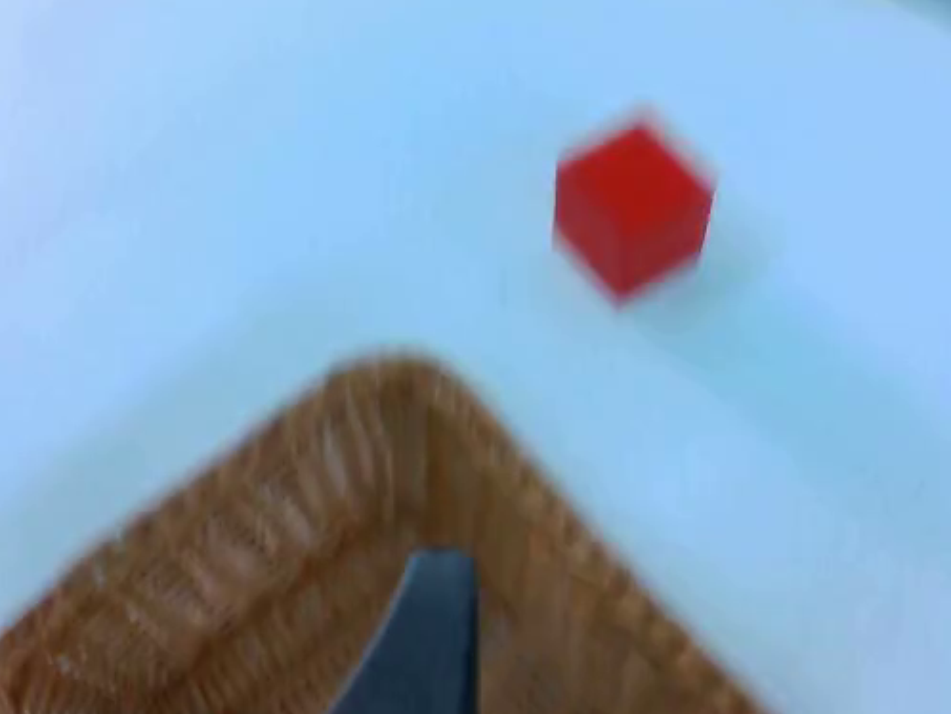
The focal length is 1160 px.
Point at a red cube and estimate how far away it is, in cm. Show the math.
Location: (633, 203)
Edges: (582, 146), (683, 269)
Apparent span = √((683 - 582)² + (269 - 146)²) = 159 px
True span ≈ 7.0 cm
Distance from the camera = focal length × true span / apparent span = 1160 × 7.0 / 159 = 51.1 cm
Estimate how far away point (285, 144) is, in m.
0.562
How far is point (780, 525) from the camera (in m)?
0.446
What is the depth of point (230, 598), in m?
0.414
